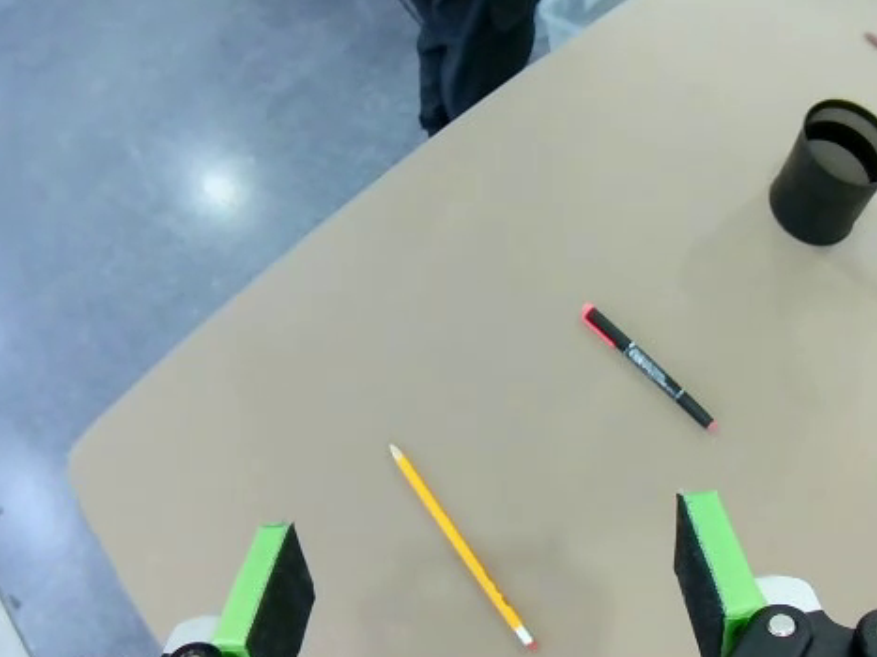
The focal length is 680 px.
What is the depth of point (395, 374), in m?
0.533
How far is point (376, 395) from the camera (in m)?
0.529
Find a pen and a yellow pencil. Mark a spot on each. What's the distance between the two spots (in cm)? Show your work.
Pen: at (592, 314), depth ≈ 52.7 cm
Yellow pencil: at (446, 524), depth ≈ 48.4 cm
Difference across the image ≈ 19.1 cm
Depth difference = 52.7 - 48.4 = 4.3 cm
Total distance = √(difference across the image² + depth difference²) = √(19.1² + 4.3²) = 19.6 cm
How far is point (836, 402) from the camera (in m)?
0.489
